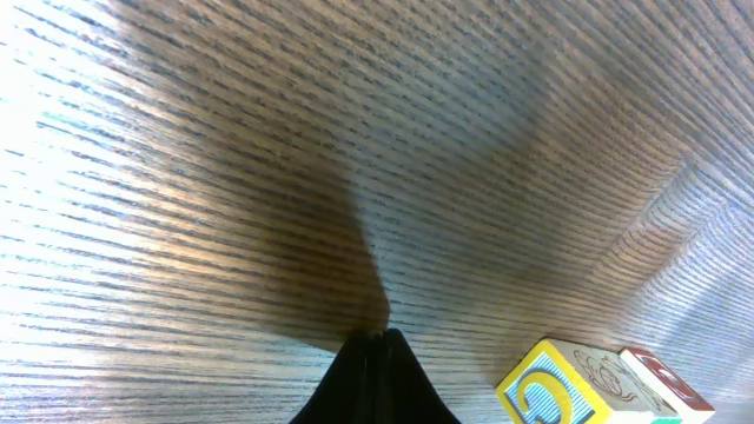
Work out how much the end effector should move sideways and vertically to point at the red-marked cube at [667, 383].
The move is 11.2 centimeters right and 5.1 centimeters down.
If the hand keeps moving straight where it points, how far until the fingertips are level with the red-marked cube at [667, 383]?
Roughly 3.2 centimeters.
